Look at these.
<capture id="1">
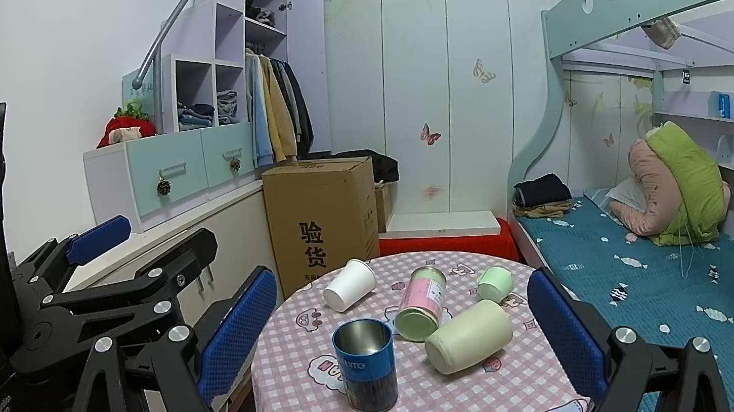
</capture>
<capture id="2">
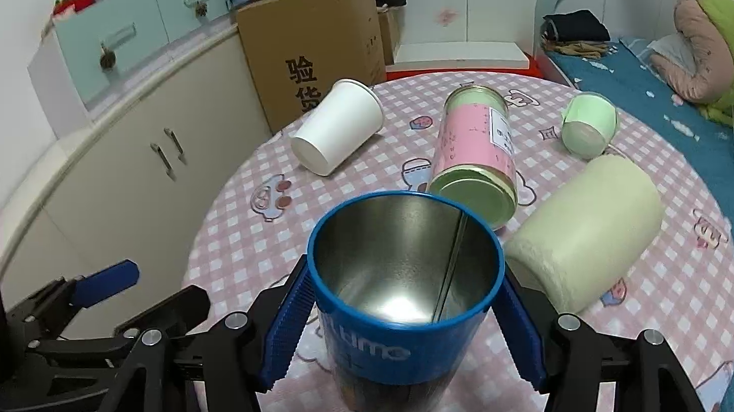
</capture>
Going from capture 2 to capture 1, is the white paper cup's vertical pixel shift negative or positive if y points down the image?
positive
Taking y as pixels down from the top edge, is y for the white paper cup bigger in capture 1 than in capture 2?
yes
